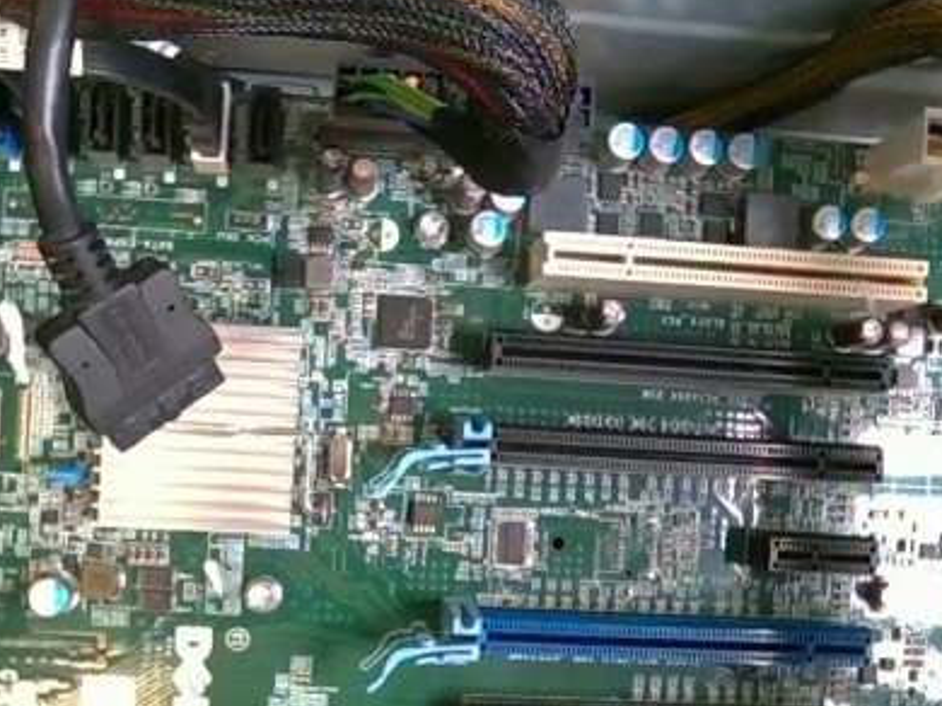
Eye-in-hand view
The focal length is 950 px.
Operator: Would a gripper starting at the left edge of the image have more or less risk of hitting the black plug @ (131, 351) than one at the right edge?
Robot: more
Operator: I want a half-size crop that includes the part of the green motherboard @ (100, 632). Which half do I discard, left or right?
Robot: right
